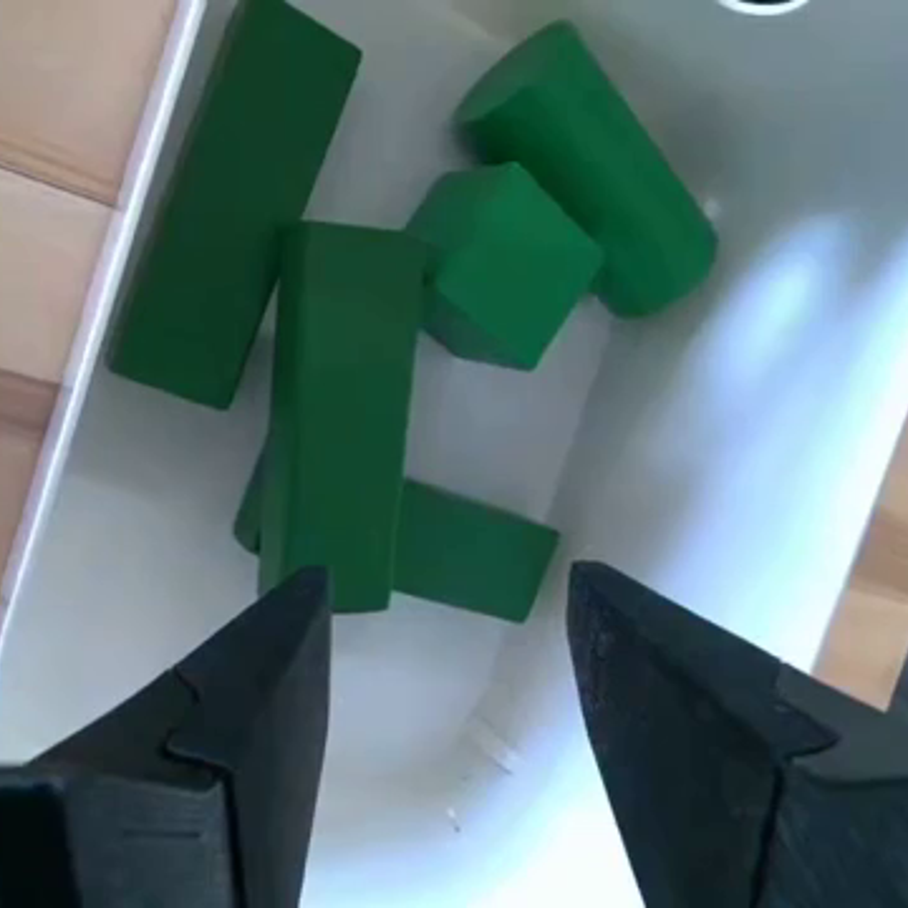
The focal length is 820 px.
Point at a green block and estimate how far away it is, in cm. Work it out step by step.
Position in the image: (543, 117)
Opposite edges: (504, 59), (672, 301)
Size in the image = sqrt((672 - 504)**2 + (301 - 59)**2) = 295 px
Real size ~ 6.6 cm
Distance = focal length * real size / size in the image = 820 * 6.6 / 295 = 18.3 cm
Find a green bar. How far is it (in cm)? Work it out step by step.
Position in the image: (351, 266)
Opposite edges: (271, 411), (406, 425)
Size in the image = sqrt((406 - 271)**2 + (425 - 411)**2) = 136 px
Real size ~ 2.6 cm
Distance = focal length * real size / size in the image = 820 * 2.6 / 136 = 15.7 cm
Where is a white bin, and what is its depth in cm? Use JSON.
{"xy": [694, 437], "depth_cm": 18.7}
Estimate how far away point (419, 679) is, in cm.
21.1
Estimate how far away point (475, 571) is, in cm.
20.1
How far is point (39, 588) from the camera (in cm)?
17.0
